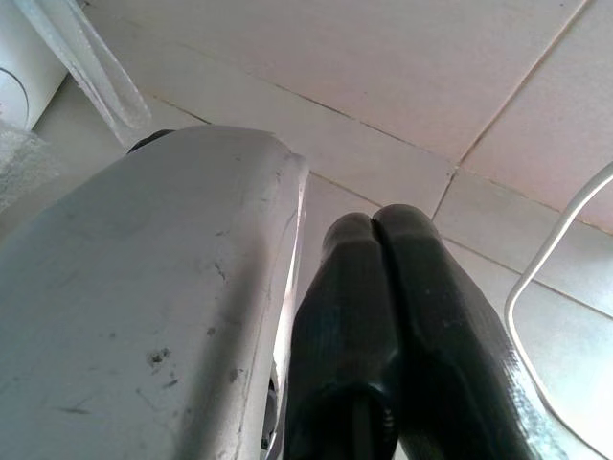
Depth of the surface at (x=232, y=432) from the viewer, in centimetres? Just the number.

6.6

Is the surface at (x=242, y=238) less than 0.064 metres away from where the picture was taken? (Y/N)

N

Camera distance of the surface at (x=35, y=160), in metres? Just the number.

0.365

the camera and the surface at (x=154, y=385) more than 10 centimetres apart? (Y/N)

N

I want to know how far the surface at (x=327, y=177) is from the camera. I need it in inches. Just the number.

17.0

